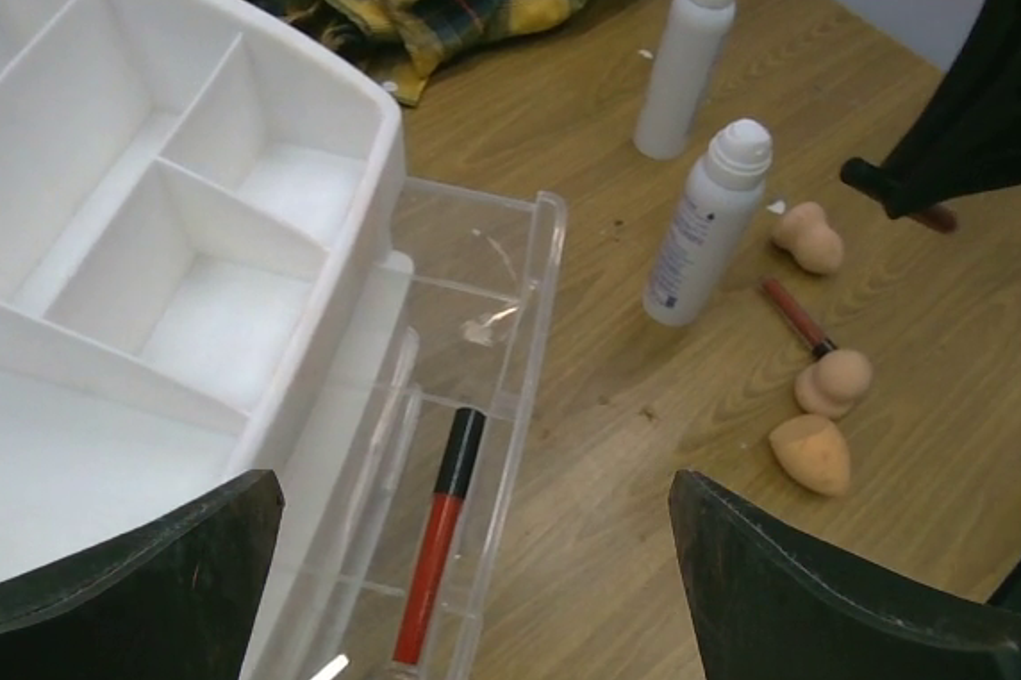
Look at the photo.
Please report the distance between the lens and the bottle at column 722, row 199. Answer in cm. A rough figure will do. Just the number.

39

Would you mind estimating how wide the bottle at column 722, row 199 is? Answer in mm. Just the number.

41

